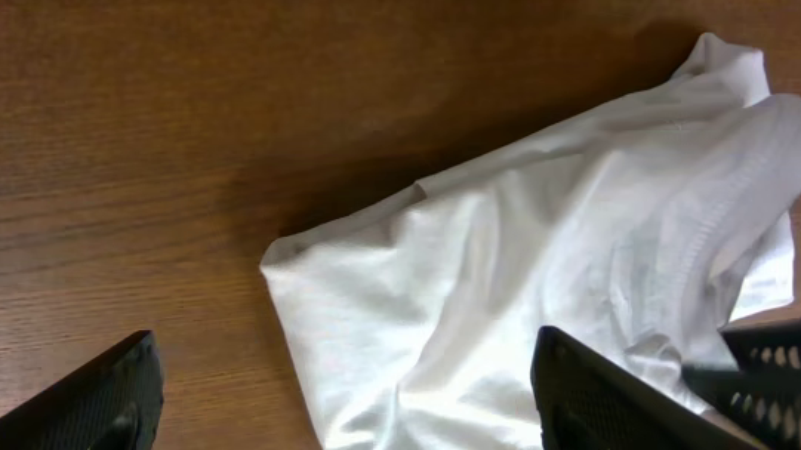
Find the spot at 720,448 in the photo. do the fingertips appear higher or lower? In the photo, the fingertips appear higher than the spot at 720,448.
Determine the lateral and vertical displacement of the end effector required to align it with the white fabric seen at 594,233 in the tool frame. Shift 11.0 cm to the right and 4.3 cm down.
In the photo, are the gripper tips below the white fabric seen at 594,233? Yes.
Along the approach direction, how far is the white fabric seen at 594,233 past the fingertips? About 11.5 cm, forward only.
